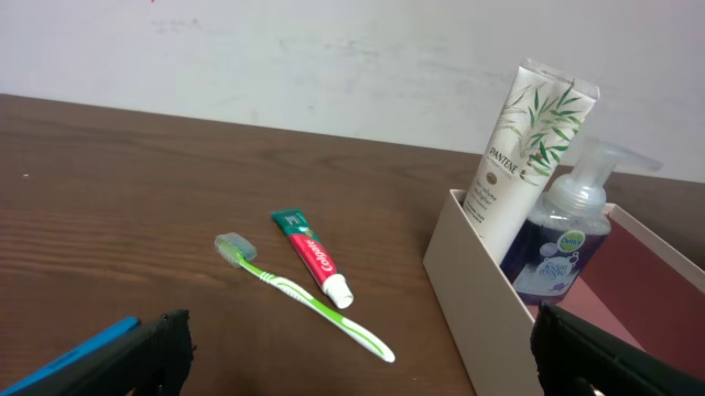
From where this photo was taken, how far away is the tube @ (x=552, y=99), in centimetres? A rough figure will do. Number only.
24

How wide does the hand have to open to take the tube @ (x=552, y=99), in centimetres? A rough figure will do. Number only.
5

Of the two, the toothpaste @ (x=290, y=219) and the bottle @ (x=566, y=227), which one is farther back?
toothpaste

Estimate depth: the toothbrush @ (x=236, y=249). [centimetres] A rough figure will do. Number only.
33

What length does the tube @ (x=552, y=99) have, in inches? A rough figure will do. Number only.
5

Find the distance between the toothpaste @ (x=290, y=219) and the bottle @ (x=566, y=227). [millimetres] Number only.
258

